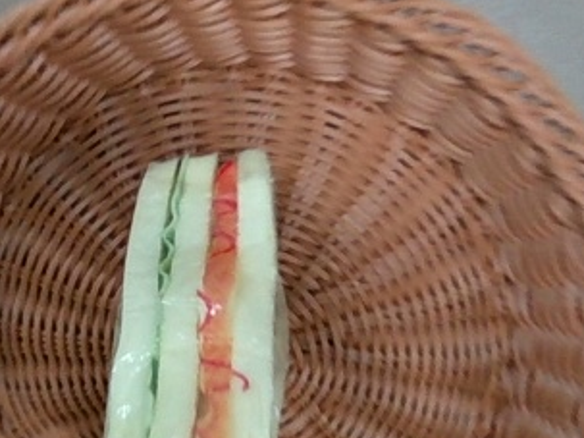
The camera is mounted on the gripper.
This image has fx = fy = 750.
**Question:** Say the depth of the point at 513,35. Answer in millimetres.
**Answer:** Looks like 293 mm.

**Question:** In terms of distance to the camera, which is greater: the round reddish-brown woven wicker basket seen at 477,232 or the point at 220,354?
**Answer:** the round reddish-brown woven wicker basket seen at 477,232

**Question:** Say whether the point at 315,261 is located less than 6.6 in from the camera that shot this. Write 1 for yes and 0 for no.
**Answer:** 0

